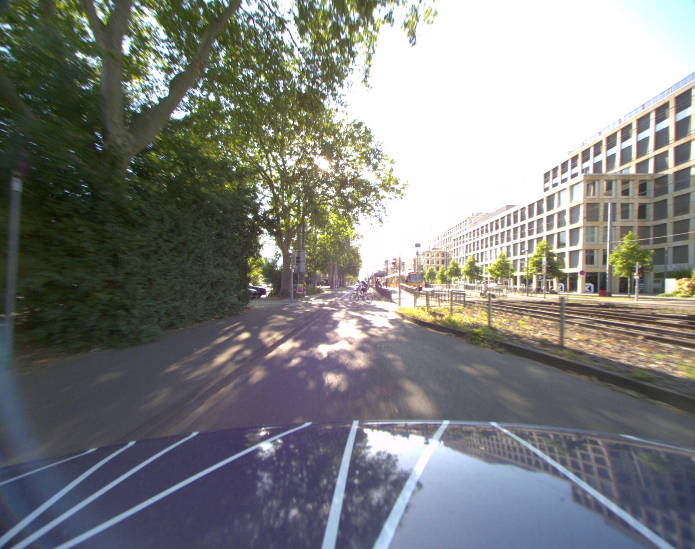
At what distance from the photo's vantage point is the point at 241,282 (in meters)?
11.8

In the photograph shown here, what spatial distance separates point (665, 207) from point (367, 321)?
5753 centimetres

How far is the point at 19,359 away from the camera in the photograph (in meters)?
4.68

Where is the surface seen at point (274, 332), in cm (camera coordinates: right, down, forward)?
(-214, 173, 787)

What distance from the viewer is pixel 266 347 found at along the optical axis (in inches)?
246

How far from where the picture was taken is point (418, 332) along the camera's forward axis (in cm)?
822

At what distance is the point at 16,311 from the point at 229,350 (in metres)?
3.39

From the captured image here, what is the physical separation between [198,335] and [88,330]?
7.95ft

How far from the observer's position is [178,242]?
712 centimetres

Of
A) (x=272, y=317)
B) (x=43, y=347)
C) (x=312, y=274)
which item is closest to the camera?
(x=43, y=347)

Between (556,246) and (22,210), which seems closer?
(22,210)

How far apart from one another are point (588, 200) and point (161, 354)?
191 feet

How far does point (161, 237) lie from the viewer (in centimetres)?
672

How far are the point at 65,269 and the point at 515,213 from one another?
72679mm

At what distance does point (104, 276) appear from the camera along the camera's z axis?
5.53 meters

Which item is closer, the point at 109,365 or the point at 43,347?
the point at 109,365

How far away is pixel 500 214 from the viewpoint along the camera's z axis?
67.2 metres

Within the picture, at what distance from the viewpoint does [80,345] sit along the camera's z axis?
5.18 m

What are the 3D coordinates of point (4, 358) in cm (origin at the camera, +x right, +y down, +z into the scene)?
(-588, 146, 472)

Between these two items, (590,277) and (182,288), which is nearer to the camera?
(182,288)

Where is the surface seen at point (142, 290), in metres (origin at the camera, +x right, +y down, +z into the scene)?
(-4.86, 0.40, 6.50)

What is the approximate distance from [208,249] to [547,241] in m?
49.0

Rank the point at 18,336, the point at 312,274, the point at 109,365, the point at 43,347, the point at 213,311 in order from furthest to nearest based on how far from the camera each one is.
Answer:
the point at 312,274
the point at 213,311
the point at 18,336
the point at 43,347
the point at 109,365
